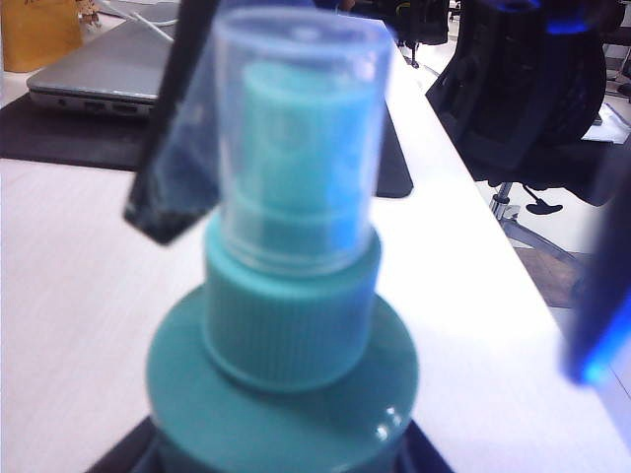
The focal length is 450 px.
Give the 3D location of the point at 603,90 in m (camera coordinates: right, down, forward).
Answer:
(0.598, -0.316, 0.960)

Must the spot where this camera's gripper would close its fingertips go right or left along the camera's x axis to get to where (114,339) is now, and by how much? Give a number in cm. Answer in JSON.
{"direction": "left", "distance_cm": 6.4}

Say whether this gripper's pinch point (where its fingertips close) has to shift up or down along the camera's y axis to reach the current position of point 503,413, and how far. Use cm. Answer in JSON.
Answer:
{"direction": "down", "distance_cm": 2.2}

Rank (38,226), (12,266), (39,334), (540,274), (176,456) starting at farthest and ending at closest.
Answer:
(540,274)
(38,226)
(12,266)
(39,334)
(176,456)

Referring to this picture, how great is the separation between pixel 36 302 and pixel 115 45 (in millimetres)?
259

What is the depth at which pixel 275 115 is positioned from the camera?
0.07 m

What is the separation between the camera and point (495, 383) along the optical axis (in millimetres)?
163

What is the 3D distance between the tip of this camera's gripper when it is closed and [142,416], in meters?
0.06

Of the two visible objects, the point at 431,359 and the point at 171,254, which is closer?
the point at 431,359

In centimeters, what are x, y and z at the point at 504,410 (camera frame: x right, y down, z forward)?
(6.2, 5.9, 15.4)

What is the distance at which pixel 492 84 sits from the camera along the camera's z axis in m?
1.01

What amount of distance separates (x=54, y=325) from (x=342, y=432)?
0.13m

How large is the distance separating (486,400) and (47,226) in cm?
19.7

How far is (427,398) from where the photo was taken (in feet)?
0.51

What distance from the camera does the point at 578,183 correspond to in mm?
1077

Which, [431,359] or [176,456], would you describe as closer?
[176,456]

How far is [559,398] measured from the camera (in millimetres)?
161

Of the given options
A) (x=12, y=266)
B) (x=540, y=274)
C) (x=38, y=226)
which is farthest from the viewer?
(x=540, y=274)

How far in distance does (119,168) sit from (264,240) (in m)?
0.20

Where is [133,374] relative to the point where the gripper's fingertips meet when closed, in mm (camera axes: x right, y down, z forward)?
(-53, 7, 52)

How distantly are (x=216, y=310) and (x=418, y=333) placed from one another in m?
0.12

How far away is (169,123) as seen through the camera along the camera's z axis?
0.07 meters

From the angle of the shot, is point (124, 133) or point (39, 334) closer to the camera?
point (39, 334)

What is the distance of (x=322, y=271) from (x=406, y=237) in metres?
0.16

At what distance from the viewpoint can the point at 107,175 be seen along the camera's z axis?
0.24m

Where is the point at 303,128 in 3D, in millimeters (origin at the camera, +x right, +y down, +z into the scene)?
(-3, -18, 75)

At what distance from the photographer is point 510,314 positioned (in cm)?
19.5
